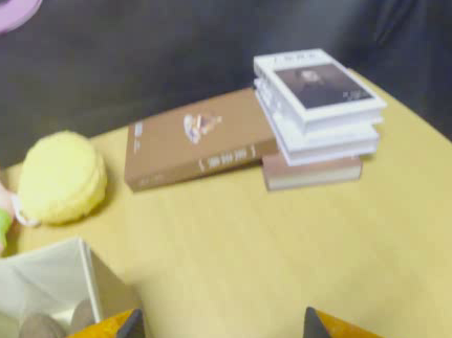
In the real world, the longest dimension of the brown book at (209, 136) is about 10.3 in.
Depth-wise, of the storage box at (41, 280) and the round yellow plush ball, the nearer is the storage box.
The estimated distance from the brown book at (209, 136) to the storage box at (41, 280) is 14.9 in.
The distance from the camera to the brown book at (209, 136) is 23.0 in.
